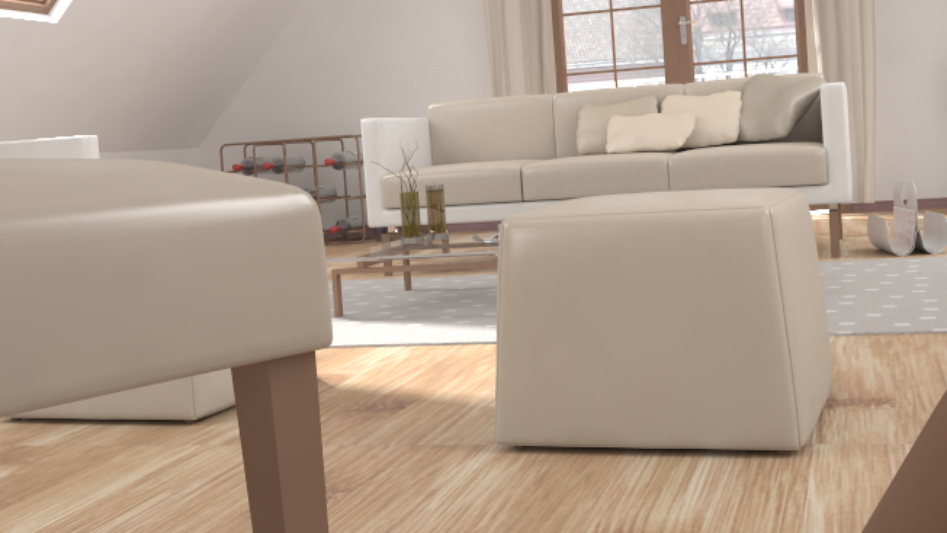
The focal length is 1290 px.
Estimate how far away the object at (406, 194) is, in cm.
425.3
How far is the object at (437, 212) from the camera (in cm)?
434.8
